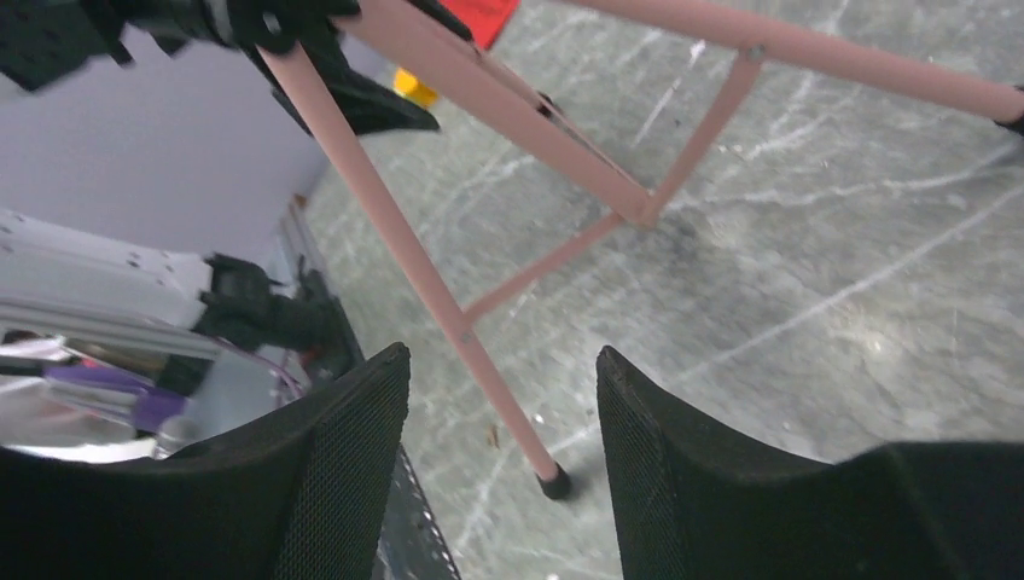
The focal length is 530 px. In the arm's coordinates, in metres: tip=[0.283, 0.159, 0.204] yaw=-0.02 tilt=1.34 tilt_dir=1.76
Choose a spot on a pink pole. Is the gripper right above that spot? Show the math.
Pink pole: at (737, 29)
Where the gripper would land: (759, 424)
Gap right in the picture ≈ 0.066 m (as if seen from straight overhead; perspective puts the point's pixel left of the landing spot)
Gap up in the picture ≈ 0.119 m
Picture right, in the arm's axes = (cos(yaw), sin(yaw)) = (cos(-0.02), sin(-0.02)) = (1.000, -0.020)
Picture up, in the arm's axes = (-sin(yaw), cos(yaw)) = (0.020, 1.000)
Move = gap right × picture right + gap up × picture up = 0.066 × (1.000, -0.020) + 0.119 × (0.020, 1.000) = (0.068, 0.118) m
Target = tip + move = (0.283, 0.159) + (0.068, 0.118) = (0.351, 0.277) m
Length of the move = √(0.068² + 0.118²) = 0.136 m
Lined up (within 0.02 m)? 0.136 ≥ 0.02, so no
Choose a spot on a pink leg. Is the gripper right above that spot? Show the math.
Pink leg: at (292, 69)
Where the gripper would land: (759, 424)
Gap right in the picture ≈ -0.052 m
Gap up in the picture ≈ 0.101 m
Picture right, in the arm's axes = (cos(yaw), sin(yaw)) = (cos(-0.02), sin(-0.02)) = (1.000, -0.020)
Picture up, in the arm's axes = (-sin(yaw), cos(yaw)) = (0.020, 1.000)
Move = gap right × picture right + gap up × picture up = -0.052 × (1.000, -0.020) + 0.101 × (0.020, 1.000) = (-0.050, 0.102) m
Target = tip + move = (0.283, 0.159) + (-0.050, 0.102) = (0.233, 0.261) m
Length of the move = √((-0.050)² + 0.102²) = 0.114 m
Lined up (within 0.02 m)? 0.114 ≥ 0.02, so no
